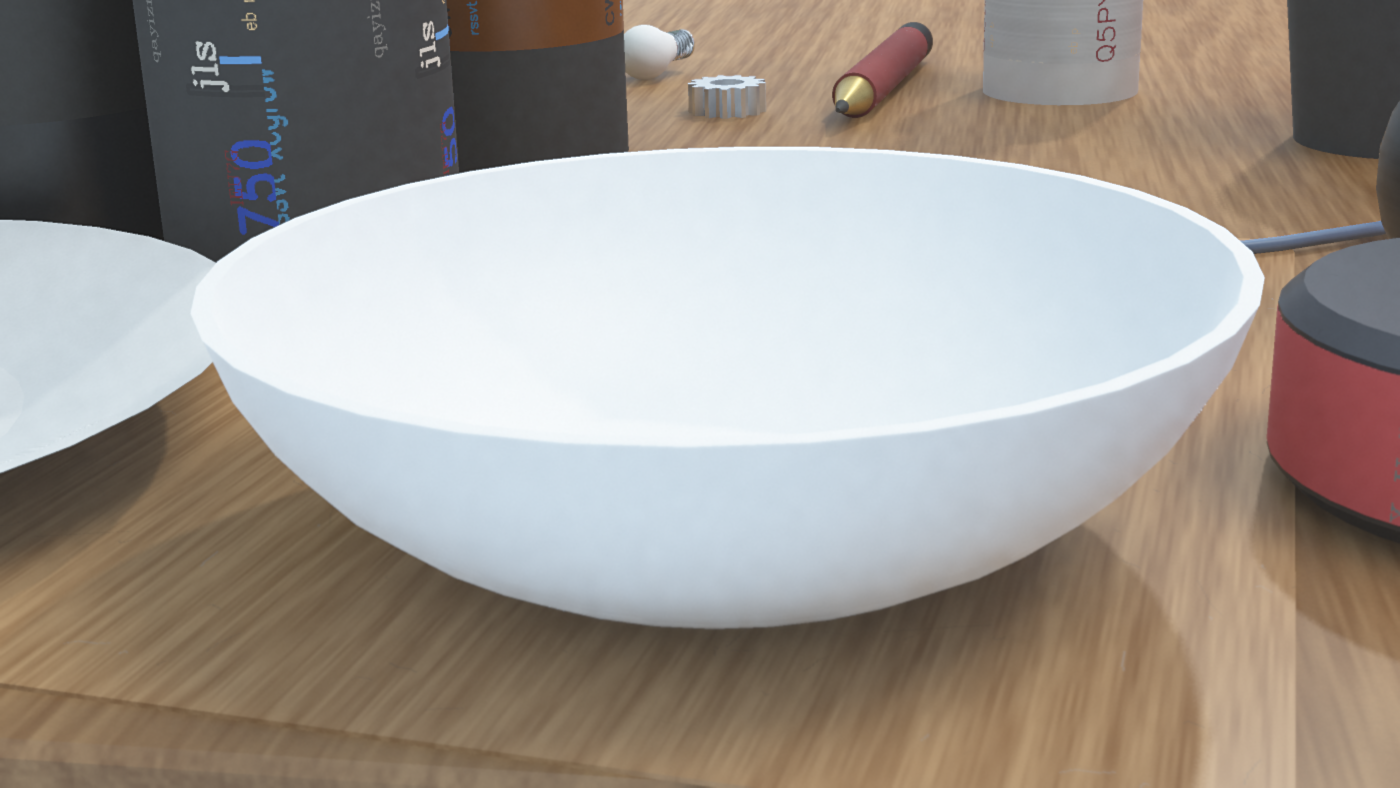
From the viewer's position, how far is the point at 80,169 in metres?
0.476

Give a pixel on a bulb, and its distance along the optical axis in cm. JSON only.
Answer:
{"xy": [654, 50], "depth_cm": 72.2}

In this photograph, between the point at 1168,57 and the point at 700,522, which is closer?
the point at 700,522

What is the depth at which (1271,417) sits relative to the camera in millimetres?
327

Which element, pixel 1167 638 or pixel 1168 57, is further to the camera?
pixel 1168 57

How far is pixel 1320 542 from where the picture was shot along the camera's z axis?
30.5cm

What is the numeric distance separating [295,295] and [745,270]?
0.096 metres

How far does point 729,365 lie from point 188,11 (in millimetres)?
164

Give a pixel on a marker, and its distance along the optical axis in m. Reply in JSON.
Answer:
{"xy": [881, 70], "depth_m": 0.662}

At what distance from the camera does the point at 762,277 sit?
0.373 meters

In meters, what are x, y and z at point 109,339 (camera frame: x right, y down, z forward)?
(-0.125, -0.012, 0.389)

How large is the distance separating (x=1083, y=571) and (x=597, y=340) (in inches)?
4.50

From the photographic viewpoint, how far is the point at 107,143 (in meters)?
0.479

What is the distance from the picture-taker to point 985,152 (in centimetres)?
59.1

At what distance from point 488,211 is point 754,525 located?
153 millimetres

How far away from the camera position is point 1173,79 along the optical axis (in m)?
0.703

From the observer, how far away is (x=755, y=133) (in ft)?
2.066

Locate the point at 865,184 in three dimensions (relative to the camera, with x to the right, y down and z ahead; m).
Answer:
(0.034, -0.043, 0.372)

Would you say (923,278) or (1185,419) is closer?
(1185,419)
